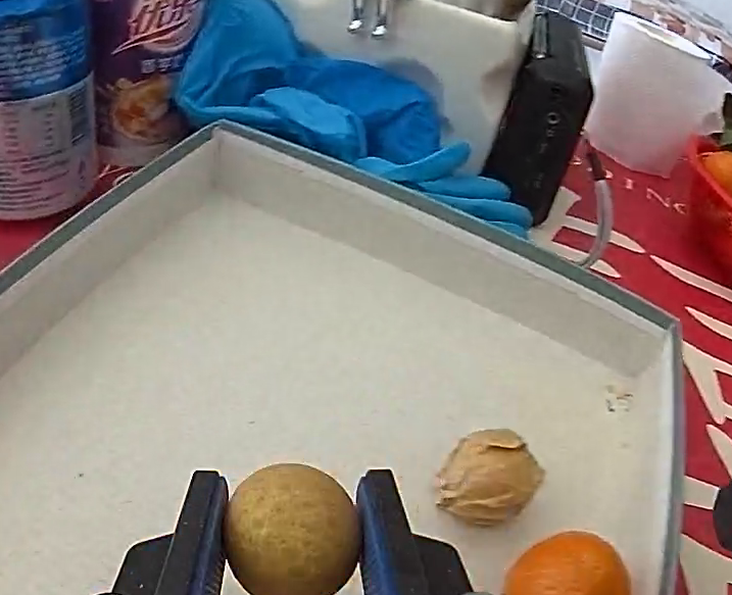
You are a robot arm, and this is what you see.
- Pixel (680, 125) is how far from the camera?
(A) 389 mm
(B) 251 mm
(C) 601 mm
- (A)
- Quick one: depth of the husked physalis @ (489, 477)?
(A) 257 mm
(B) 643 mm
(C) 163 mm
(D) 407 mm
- (C)
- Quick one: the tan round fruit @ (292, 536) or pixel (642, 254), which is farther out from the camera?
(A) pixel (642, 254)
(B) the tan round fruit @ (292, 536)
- (A)
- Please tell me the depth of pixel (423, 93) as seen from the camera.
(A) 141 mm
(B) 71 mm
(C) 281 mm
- (C)
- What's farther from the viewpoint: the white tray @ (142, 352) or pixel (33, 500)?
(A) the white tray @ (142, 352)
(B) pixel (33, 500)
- (A)
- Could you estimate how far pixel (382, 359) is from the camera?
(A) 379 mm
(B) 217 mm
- (B)
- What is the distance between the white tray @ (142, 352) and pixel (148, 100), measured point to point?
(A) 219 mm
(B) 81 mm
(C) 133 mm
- (C)
